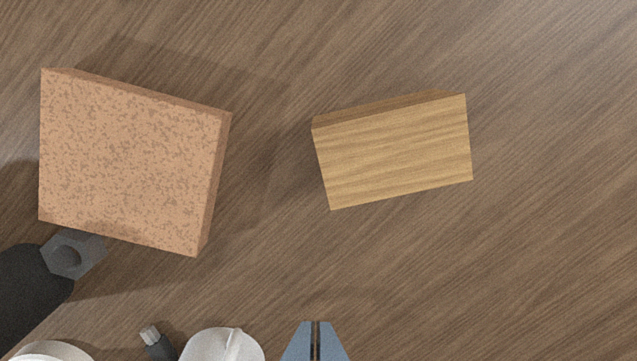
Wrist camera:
Query: The plug @ [158, 345] vs the box @ [128, 161], which is nearer the lens?
Result: The box.
Query: Distance from the plug @ [158, 345] to the box @ [128, 161], in millimetres?
Result: Around 184 mm.
Query: How far would I have to move to get from the block @ [393, 147] to the nut @ [67, 258] in a straight line, in millimetres?
Result: Around 292 mm.
